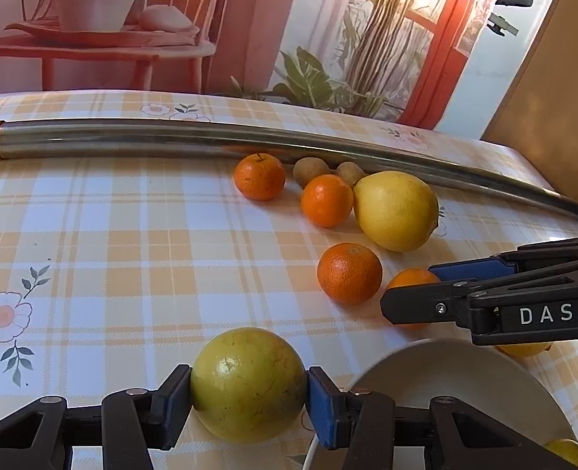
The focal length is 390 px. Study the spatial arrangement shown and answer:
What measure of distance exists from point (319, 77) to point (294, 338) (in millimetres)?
612

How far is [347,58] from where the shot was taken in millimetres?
676

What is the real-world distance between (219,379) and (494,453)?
0.294 feet

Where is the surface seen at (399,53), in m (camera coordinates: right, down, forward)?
(0.218, -0.351, 0.673)

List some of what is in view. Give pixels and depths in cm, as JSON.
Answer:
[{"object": "green-yellow citrus", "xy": [248, 391], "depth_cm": 12.0}]

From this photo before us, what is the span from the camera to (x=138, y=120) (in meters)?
0.259

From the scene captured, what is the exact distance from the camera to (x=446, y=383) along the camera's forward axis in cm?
19.4

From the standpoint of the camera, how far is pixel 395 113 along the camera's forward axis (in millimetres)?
765

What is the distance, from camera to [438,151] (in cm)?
45.5

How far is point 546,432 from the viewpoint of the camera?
180 millimetres

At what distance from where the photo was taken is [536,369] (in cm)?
23.8

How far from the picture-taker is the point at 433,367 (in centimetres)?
19.0

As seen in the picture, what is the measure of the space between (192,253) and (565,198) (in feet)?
1.664

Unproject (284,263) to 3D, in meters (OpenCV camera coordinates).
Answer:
(-0.003, 0.017, 0.236)

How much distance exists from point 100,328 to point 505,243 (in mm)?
357

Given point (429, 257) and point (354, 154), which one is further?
point (354, 154)

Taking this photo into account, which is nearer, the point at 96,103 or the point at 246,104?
the point at 96,103

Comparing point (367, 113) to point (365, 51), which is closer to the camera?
point (365, 51)
